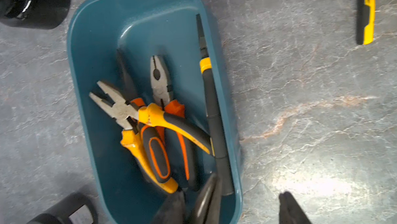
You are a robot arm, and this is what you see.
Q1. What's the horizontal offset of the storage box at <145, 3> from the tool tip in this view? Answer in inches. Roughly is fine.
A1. left 4 inches

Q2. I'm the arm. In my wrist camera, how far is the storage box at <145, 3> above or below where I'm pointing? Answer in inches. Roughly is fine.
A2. up 2 inches

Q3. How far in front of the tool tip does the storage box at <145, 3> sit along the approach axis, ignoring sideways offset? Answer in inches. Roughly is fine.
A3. 8 inches

